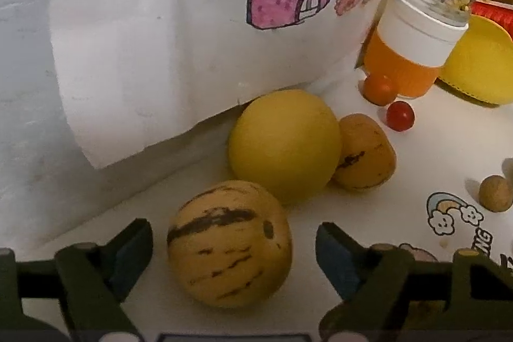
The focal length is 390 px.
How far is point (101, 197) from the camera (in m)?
0.17
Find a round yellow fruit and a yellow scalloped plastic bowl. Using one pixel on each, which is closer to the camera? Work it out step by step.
Round yellow fruit: pixel (228, 241), depth ≈ 12.8 cm
Yellow scalloped plastic bowl: pixel (491, 68), depth ≈ 35.2 cm
Compare the depths: 12.8 < 35.2
Closer to the camera: round yellow fruit
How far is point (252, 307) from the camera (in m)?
0.15
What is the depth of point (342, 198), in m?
0.22
